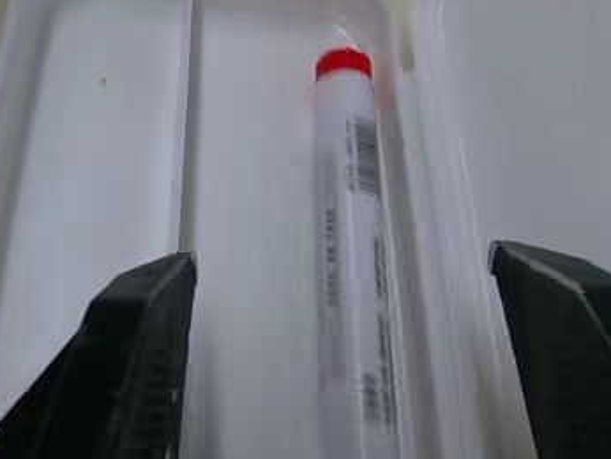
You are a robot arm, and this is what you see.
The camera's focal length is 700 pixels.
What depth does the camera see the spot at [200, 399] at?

Roughly 133 mm.

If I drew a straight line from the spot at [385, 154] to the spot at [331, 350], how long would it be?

Roughly 52 mm.

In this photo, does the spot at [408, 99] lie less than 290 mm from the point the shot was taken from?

Yes.

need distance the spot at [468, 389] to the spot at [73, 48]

Roughly 116 mm.

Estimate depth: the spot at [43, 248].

Roughly 138 mm.

